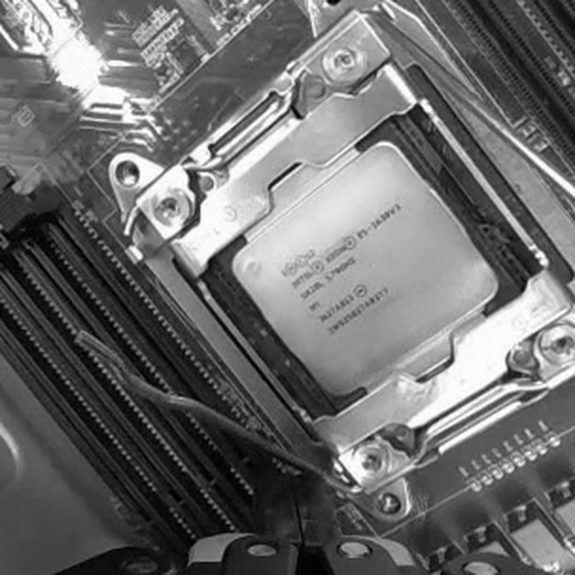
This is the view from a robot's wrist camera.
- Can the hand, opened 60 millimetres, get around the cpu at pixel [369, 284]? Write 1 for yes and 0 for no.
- 1
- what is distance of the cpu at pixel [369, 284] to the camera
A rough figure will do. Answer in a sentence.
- Seen from the camera, the cpu at pixel [369, 284] lies at a depth of 152 millimetres.
